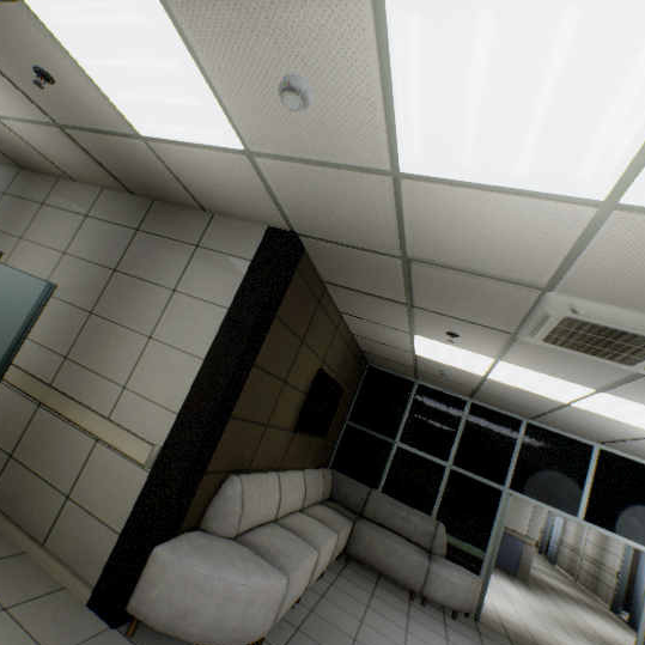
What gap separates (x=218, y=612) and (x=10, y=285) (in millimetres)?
3729

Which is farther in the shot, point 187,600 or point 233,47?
point 187,600

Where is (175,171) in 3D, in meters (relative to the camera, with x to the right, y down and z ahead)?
(-1.26, -1.28, 3.14)

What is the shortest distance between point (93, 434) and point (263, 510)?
1.89 metres

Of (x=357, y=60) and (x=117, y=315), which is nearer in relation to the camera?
(x=357, y=60)

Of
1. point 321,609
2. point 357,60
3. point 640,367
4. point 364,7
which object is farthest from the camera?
point 321,609

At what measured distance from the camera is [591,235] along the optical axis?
2.07m

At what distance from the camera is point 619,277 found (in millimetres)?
2295

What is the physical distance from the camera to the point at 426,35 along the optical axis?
1385 mm

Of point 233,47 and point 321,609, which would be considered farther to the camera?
point 321,609

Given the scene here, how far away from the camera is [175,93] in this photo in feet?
7.19

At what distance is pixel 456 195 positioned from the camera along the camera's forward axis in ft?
7.02

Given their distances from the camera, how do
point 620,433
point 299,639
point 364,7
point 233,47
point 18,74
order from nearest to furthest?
point 364,7 → point 233,47 → point 18,74 → point 299,639 → point 620,433

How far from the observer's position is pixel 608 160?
161 cm

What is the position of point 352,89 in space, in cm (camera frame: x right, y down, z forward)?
(13, -105, 172)

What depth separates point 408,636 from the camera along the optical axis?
15.3ft

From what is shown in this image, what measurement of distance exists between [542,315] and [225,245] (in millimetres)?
2709

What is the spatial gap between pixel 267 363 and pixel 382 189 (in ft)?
6.65

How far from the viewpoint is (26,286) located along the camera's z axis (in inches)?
147

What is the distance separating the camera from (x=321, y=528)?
4.99m

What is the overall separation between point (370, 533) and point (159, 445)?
443 centimetres

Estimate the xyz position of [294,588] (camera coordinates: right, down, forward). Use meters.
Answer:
(-0.27, 2.43, 3.55)

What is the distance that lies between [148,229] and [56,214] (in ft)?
4.70
